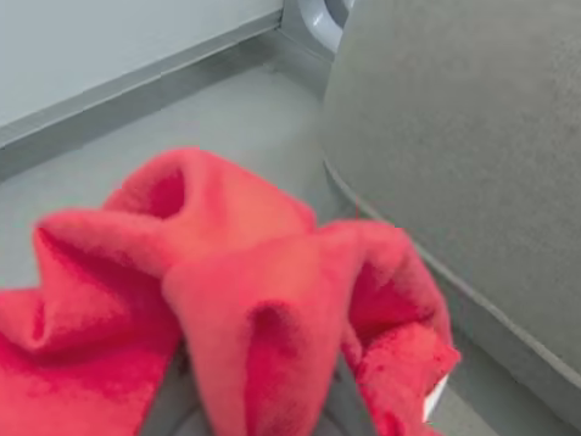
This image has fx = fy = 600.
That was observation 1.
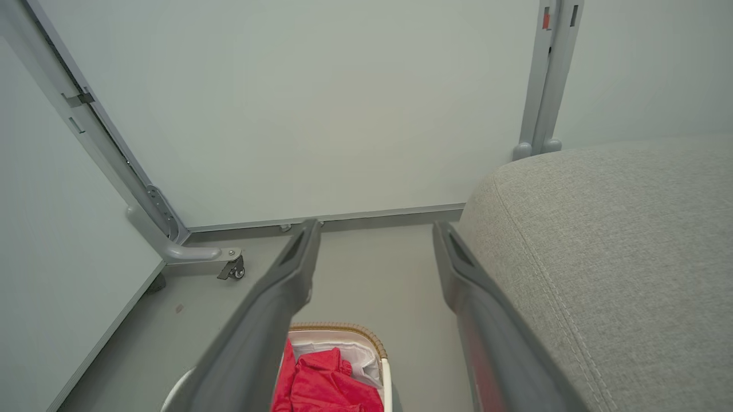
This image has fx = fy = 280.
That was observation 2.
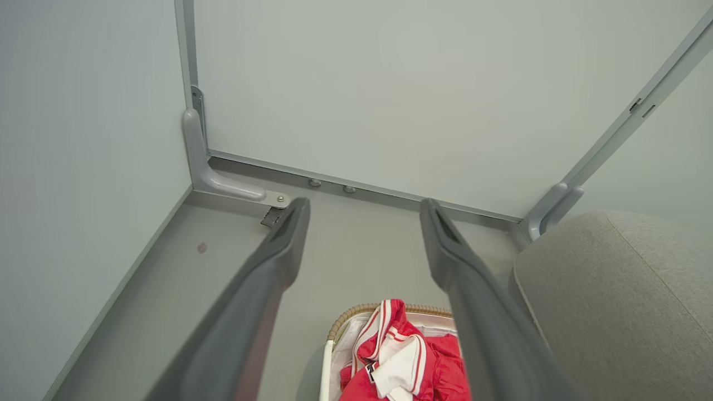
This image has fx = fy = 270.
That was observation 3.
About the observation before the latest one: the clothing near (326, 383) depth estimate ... 0.392 meters
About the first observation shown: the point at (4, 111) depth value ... 0.511 meters
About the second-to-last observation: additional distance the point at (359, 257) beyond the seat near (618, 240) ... 0.522 meters
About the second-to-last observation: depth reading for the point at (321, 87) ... 0.602 meters
